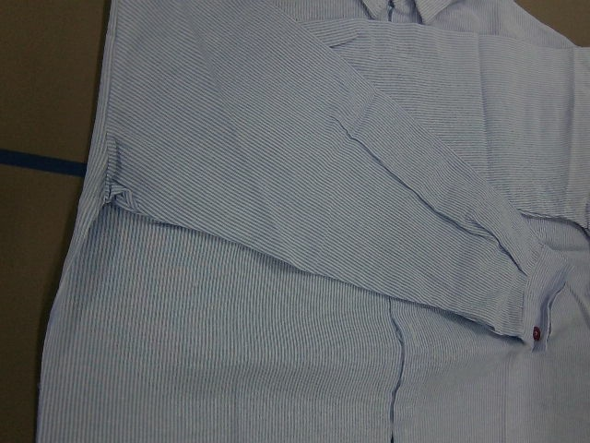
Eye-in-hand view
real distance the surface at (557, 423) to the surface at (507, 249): 19 centimeters.
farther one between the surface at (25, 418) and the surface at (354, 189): The surface at (354, 189).
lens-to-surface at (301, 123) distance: 36 centimeters.
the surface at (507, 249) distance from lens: 43 centimeters.
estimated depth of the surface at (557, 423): 43 centimeters.
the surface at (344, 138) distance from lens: 37 centimeters.
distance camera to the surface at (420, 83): 42 centimeters.
